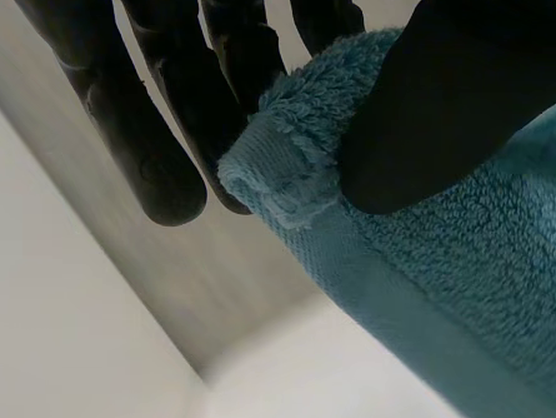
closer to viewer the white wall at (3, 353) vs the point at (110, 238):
The white wall at (3, 353).
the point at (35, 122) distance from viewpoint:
67.4 cm.
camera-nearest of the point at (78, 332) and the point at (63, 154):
The point at (78, 332).
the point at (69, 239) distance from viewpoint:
63.8 cm.
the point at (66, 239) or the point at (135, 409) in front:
The point at (135, 409).
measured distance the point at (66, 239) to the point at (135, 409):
23.1 cm.
